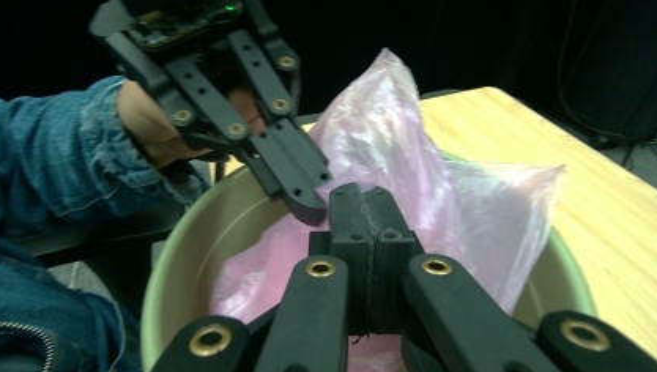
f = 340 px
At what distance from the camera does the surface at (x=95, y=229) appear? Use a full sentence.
The distance from the camera to the surface at (x=95, y=229) is 43.4 cm.
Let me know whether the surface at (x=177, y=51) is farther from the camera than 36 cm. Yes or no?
No
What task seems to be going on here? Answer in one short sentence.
Grippers seem to be handling a thin plastic bag in a round bin, perhaps to line it or take the bag out.
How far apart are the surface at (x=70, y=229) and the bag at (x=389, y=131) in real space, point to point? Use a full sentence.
The estimated distance from the bag at (x=389, y=131) to the surface at (x=70, y=229) is 45.4 cm.
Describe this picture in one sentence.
Two black grippers, one held by a person in a denim jacket, are at a pale green round bin with a translucent pinkish-purple plastic bag in it, beside a light wooden surface.
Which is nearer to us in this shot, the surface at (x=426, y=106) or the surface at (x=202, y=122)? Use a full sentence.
Measured from the camera, the closer of the surface at (x=426, y=106) and the surface at (x=202, y=122) is the surface at (x=202, y=122).
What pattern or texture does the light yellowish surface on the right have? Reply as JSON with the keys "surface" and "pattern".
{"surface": "light yellowish tabletop", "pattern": "wood grain"}
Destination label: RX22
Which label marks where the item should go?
RX22
